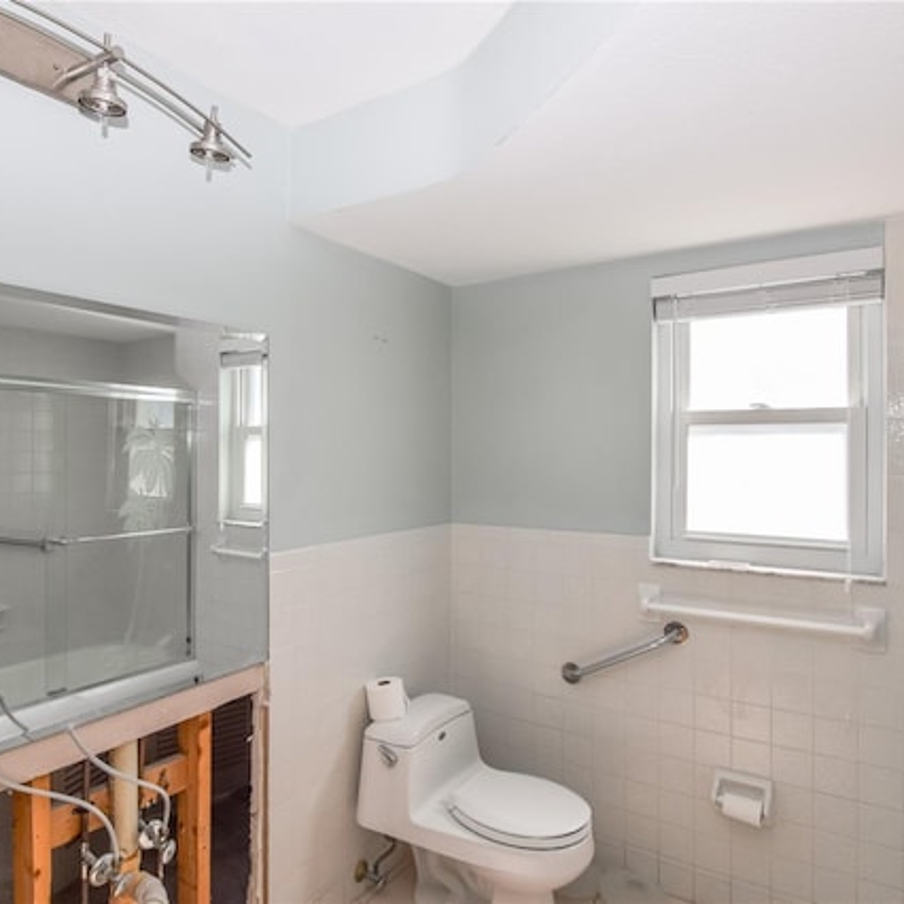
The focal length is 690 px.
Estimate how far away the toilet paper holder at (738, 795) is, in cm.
209.8
